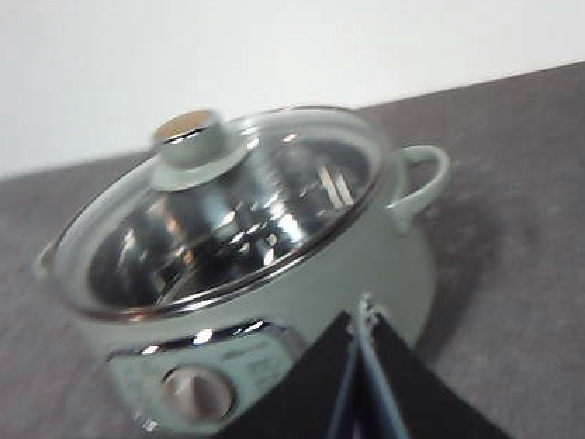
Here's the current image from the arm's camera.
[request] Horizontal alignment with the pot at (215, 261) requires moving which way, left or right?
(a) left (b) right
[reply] (a)
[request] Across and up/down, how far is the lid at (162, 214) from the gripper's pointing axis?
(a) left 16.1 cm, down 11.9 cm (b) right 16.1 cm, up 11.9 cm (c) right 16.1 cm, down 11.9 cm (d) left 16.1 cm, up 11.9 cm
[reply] (a)
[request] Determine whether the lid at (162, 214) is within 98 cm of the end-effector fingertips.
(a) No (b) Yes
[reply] (b)
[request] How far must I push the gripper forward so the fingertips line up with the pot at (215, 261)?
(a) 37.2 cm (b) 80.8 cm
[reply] (a)
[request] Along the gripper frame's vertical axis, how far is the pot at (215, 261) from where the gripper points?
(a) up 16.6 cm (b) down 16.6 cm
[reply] (b)
